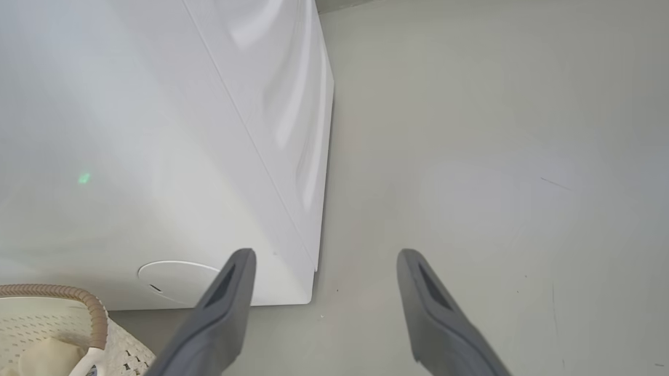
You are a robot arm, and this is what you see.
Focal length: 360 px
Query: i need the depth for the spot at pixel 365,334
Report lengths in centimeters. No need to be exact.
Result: Its depth is about 34 cm.
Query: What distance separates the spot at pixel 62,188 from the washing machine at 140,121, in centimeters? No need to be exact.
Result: It's about 10 cm.
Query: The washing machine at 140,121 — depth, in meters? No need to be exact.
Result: Maybe 0.16 m.
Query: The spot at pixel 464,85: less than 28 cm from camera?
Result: no
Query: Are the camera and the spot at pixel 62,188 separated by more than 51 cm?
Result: no
